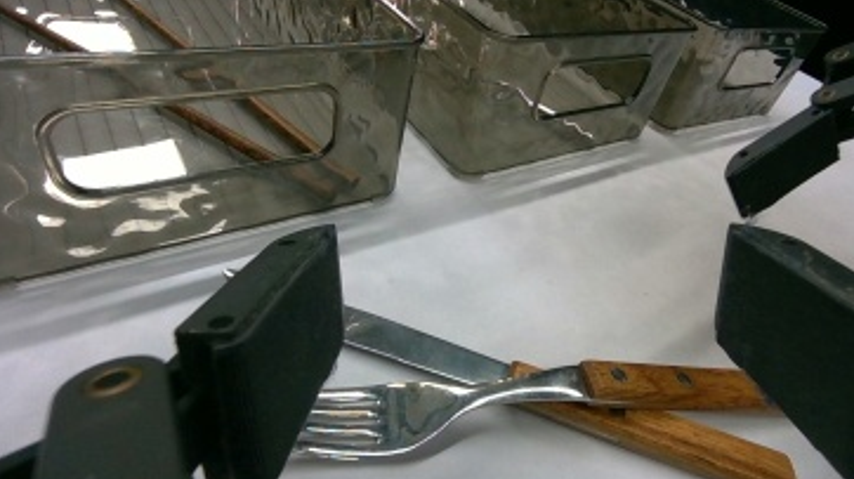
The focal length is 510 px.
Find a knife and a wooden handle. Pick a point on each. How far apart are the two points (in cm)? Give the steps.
Knife: pixel (661, 435), depth ≈ 16.2 cm
Wooden handle: pixel (749, 468), depth ≈ 15.9 cm
Difference in the image plane ≈ 2.9 cm
Depth difference = 16.2 - 15.9 = 0.3 cm
Straight-line distance = √(difference in the image plane² + depth difference²) = √(2.9² + 0.3²) = 2.9 cm
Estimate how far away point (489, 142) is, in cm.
24.9
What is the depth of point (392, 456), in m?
0.147
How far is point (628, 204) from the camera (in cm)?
27.8
